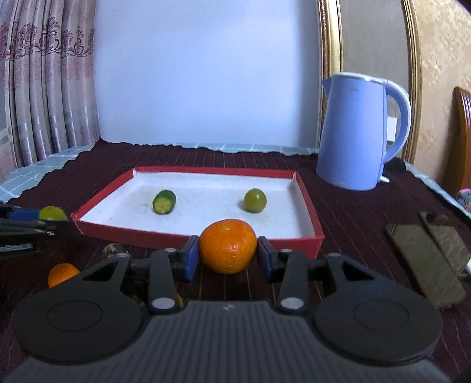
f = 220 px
Tell me how wide the cucumber stub is. In centimetres, please.
3.3

the orange at (228, 242) or the dark striped cloth nearer to camera
orange

